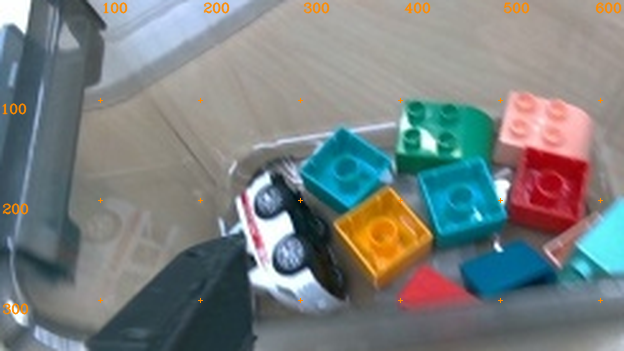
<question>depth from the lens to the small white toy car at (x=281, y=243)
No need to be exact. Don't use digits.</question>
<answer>twenty-two centimetres</answer>
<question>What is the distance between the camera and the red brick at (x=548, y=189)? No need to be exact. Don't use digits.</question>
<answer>twenty-six centimetres</answer>
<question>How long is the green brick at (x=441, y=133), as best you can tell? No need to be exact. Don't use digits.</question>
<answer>five centimetres</answer>
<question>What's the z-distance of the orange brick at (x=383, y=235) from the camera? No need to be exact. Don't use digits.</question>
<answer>twenty-six centimetres</answer>
